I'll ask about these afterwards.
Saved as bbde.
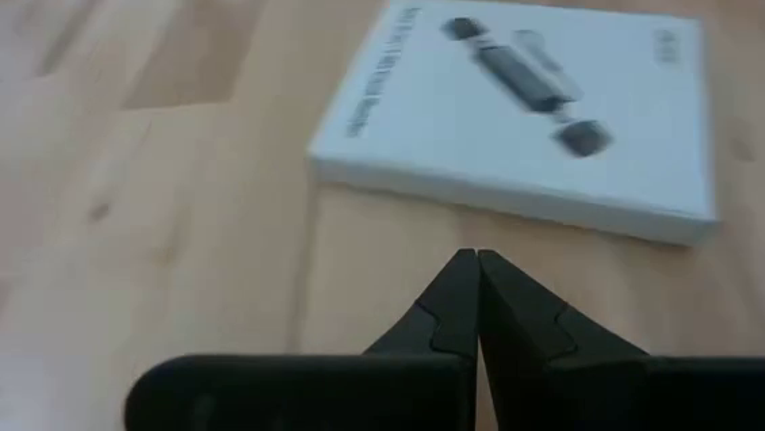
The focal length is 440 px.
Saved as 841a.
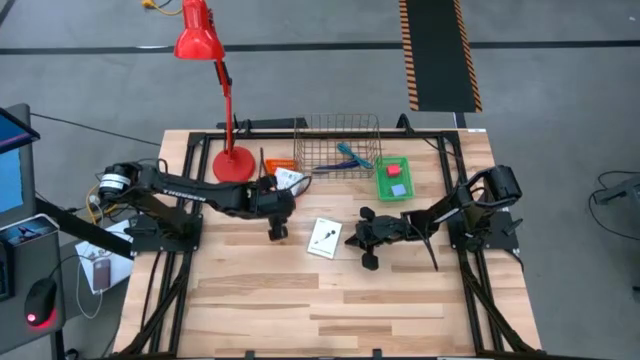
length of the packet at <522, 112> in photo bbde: 0.11 m
